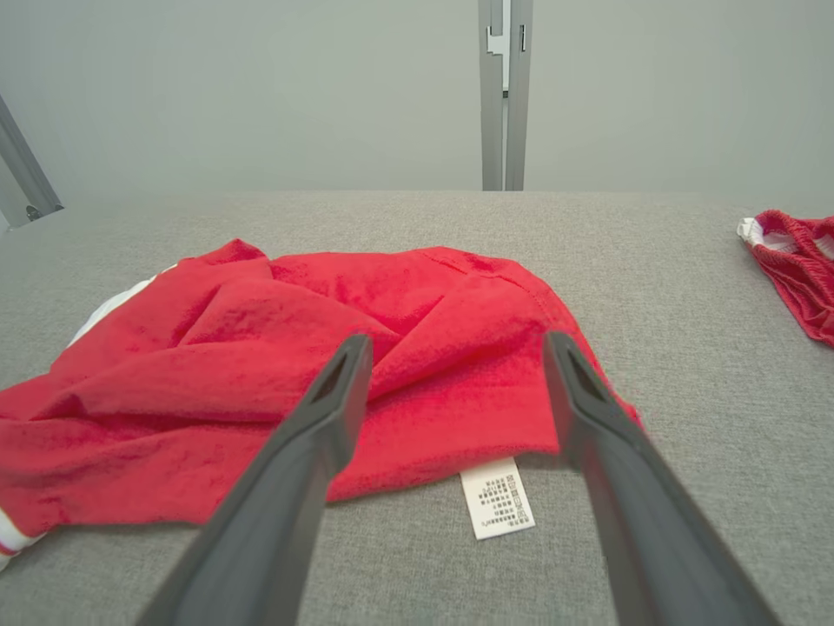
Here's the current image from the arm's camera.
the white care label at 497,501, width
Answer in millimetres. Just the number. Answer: 26
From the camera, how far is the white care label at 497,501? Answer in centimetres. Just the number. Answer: 18.6
